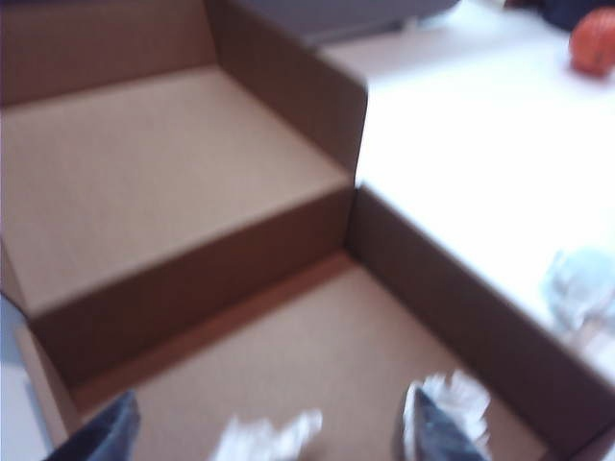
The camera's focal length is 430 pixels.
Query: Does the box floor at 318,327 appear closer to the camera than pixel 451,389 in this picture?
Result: No.
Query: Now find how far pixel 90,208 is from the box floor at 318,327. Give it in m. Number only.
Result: 0.147
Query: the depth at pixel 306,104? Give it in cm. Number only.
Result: 29.8
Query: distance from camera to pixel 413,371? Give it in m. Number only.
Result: 0.255
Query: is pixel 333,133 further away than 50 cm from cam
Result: No.
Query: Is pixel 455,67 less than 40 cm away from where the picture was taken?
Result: No.
